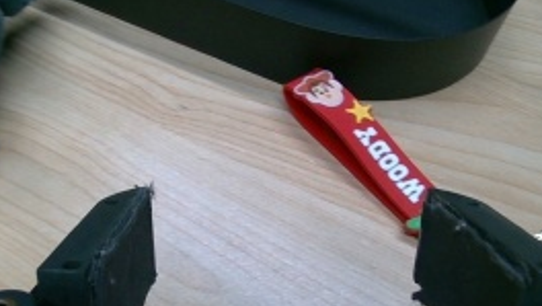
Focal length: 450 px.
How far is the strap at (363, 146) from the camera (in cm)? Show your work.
Physical size: about 1.9 cm
Endpoints: (344, 165), (382, 128)
Apparent size = sqrt((382 - 344)^2 + (165 - 128)^2) = 53 px
Depth = focal length * physical size / apparent size = 450 * 1.9 / 53 = 16.1 cm
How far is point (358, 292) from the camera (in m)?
0.137
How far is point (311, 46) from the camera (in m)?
0.172
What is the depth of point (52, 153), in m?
0.163
